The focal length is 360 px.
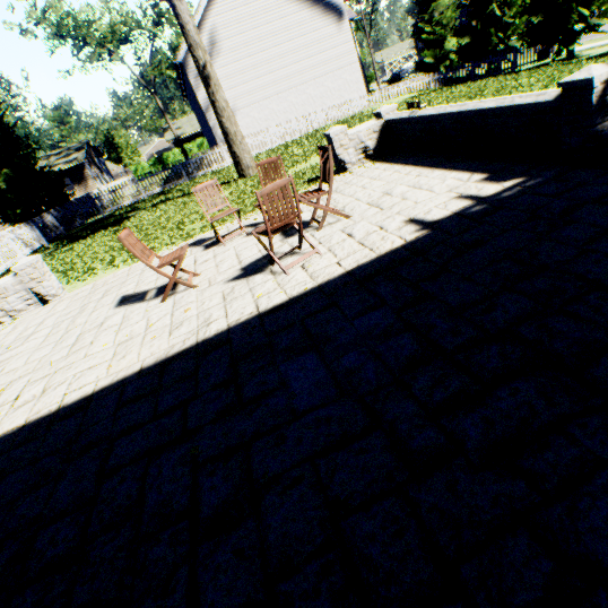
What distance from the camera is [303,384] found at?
2844mm

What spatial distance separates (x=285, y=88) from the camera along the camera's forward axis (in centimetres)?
2163

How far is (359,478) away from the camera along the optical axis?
2045mm

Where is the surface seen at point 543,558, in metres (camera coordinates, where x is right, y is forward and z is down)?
(0.96, 1.49, 1.01)

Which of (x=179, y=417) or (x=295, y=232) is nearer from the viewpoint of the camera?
(x=179, y=417)

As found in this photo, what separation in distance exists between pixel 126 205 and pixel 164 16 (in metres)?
27.7

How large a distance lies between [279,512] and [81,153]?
48.8 meters

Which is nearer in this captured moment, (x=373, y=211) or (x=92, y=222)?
(x=373, y=211)

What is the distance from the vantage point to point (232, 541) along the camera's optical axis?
2.01 metres

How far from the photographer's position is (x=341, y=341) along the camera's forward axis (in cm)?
312

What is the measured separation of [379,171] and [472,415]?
21.3 ft

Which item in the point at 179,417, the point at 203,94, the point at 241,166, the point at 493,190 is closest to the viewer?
the point at 179,417

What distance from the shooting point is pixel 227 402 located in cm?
299

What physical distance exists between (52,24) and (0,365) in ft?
126

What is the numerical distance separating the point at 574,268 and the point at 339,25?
24.6 m

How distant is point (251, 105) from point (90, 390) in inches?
861

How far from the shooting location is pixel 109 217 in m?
19.1

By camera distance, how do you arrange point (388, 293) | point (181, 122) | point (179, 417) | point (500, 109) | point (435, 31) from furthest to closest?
1. point (181, 122)
2. point (435, 31)
3. point (500, 109)
4. point (388, 293)
5. point (179, 417)

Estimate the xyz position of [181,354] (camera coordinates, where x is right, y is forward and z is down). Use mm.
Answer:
(-1319, 3949, 536)

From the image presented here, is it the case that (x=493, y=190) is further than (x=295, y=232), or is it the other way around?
(x=295, y=232)

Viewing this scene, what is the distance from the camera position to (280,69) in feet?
69.4

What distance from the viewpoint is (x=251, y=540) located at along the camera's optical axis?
198 cm

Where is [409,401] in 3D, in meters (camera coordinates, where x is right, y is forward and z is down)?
(0.68, 2.35, 0.62)
